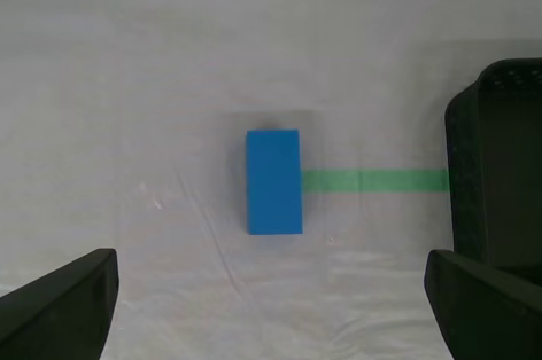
Operator: The block at column 271, row 150 — how wide is it in reality?
A: 0.027 meters
B: 0.040 meters
Robot: B
Operator: Check the length of the block at column 271, row 150.
A: 0.078 meters
B: 0.054 meters
Robot: A
